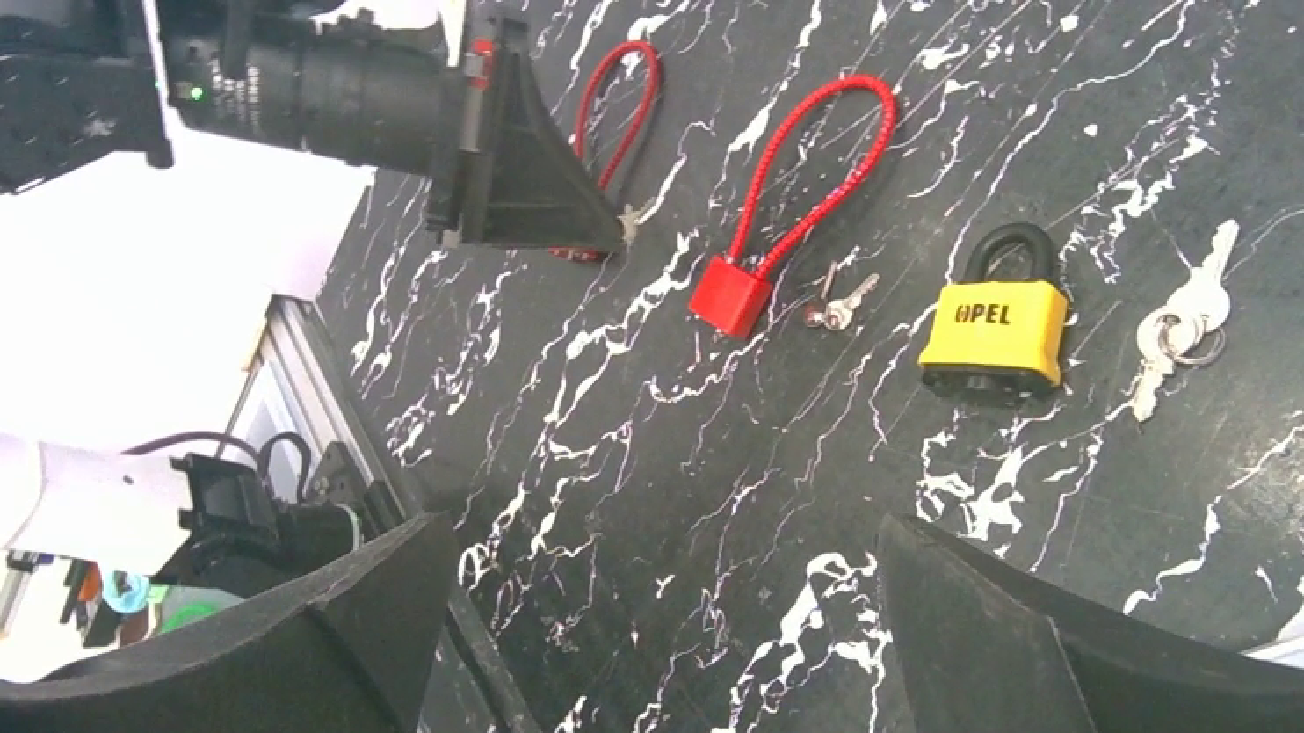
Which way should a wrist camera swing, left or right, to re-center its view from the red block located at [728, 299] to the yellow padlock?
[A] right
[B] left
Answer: [A] right
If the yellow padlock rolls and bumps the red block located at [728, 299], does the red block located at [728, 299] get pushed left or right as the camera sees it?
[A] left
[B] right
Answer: [A] left
